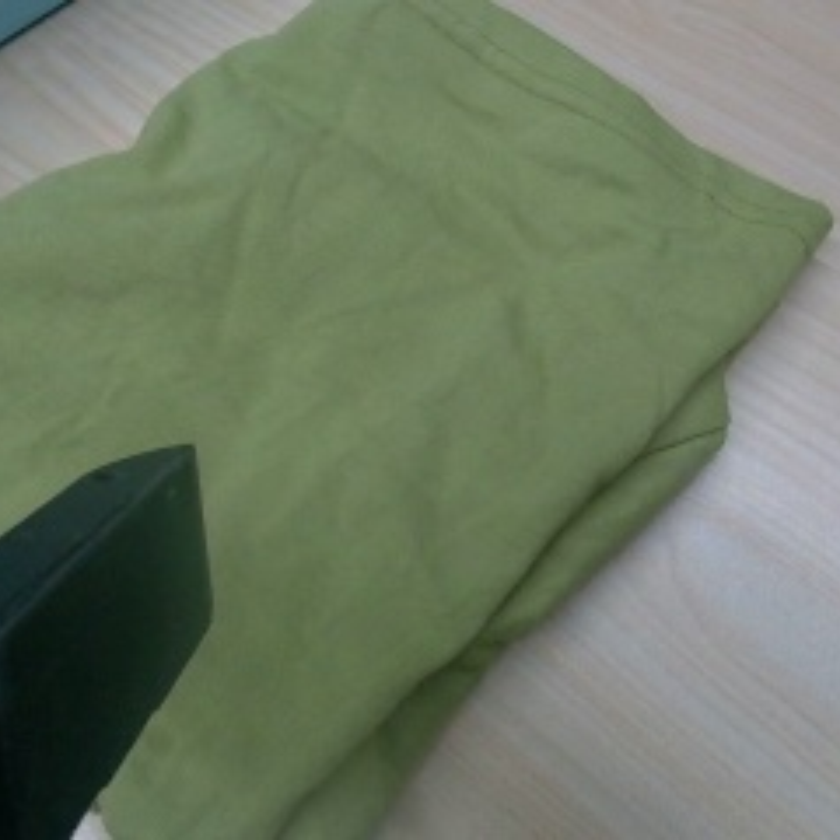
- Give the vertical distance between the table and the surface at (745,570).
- 0.0 inches
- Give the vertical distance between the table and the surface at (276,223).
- 0.8 inches
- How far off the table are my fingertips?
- 3.4 inches
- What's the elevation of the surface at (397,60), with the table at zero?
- 0.7 inches
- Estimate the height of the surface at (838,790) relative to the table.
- 0.0 inches
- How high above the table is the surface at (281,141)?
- 0.8 inches
